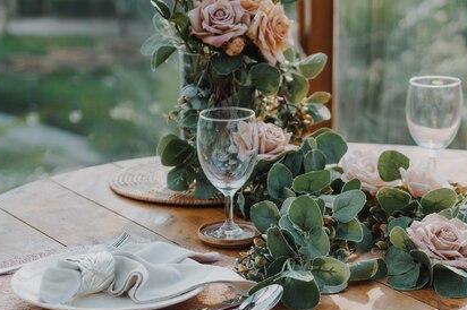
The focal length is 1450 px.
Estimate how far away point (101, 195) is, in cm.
217.3
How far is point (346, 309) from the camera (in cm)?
171.6
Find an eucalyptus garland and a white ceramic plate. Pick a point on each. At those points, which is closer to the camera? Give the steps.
Eucalyptus garland: pixel (363, 233), depth ≈ 185.7 cm
White ceramic plate: pixel (86, 302), depth ≈ 168.4 cm
Compare the depths: 168.4 < 185.7
Answer: white ceramic plate
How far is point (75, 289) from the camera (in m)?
1.680
